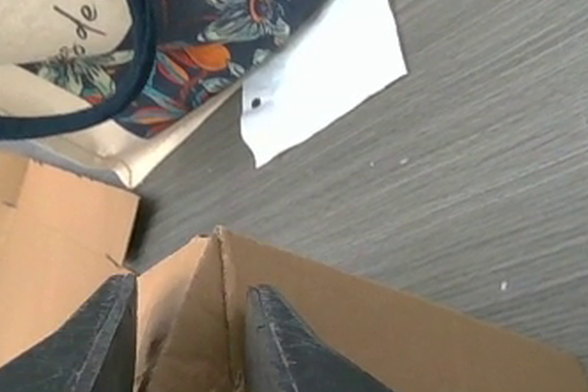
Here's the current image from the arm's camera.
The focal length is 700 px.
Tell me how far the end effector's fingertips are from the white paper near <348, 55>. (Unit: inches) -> 12
